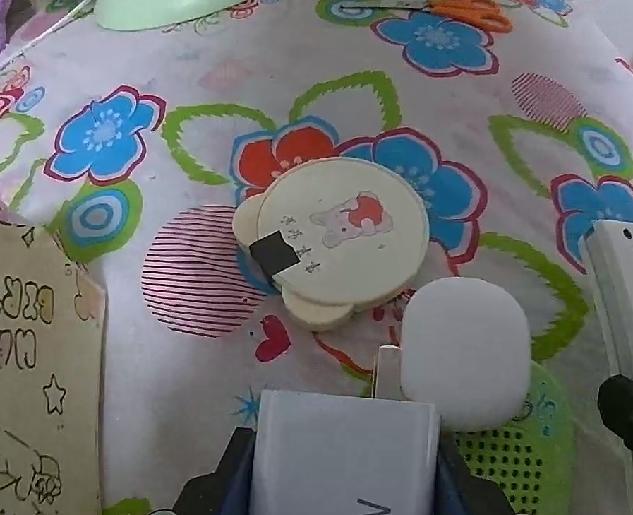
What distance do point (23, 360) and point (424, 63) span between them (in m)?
0.258

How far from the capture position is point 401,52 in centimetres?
25.4

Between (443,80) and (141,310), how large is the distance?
0.682 ft

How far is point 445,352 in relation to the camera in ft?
0.444

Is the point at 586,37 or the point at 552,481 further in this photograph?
the point at 586,37

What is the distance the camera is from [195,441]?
147 mm

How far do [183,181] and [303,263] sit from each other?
80mm

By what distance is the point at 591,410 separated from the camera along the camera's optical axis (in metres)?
0.145

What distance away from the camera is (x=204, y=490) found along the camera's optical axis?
82mm

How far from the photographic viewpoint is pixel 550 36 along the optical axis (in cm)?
27.7

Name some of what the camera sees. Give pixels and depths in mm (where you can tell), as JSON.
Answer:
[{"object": "green perforated basket", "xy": [517, 448], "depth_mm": 134}, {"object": "white rounded case", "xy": [466, 357], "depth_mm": 134}, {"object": "cream bear-shaped round mirror", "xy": [334, 237]}]

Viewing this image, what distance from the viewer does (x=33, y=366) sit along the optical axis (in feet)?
0.363

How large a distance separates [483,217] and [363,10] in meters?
0.193

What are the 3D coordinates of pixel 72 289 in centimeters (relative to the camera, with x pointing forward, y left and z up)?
(14.5, 9.2, -0.9)

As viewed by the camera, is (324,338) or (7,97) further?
(7,97)

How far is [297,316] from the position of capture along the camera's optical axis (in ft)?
0.532

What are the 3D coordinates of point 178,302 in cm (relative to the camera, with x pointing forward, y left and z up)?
(17.5, 5.8, -1.8)

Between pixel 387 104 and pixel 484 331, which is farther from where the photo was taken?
pixel 387 104
